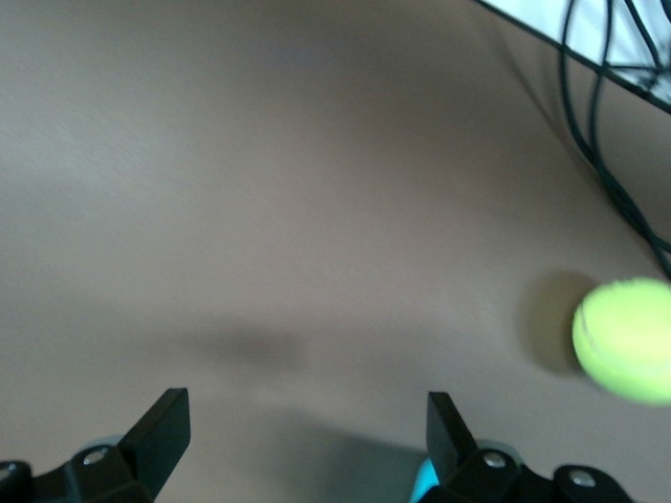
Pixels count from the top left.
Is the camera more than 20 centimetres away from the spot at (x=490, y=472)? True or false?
False.
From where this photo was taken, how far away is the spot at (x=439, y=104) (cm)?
24.4 centimetres.
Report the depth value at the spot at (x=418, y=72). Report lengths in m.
0.242 metres.
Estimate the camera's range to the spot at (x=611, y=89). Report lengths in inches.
10.5 inches.
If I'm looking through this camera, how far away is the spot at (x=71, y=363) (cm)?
20.2 centimetres.
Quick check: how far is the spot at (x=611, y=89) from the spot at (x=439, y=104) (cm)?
12.3 centimetres.
